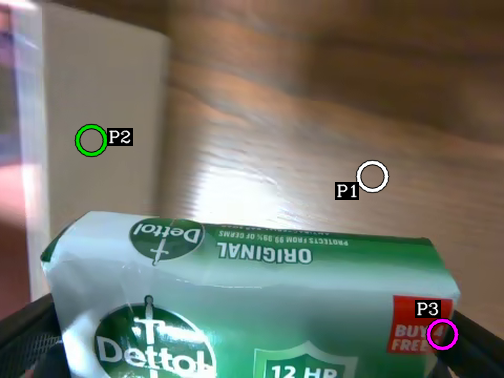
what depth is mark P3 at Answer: It's 6.7 cm away.
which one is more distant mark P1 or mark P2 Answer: It's mark P1.
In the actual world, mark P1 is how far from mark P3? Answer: Approximately 12.4 cm.
